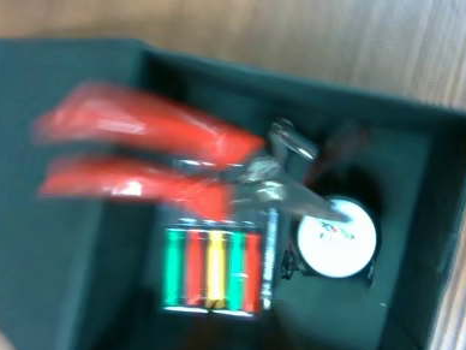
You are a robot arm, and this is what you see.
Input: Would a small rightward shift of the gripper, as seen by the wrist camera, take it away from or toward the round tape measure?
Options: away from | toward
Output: toward
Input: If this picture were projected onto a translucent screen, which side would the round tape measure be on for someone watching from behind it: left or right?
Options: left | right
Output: left
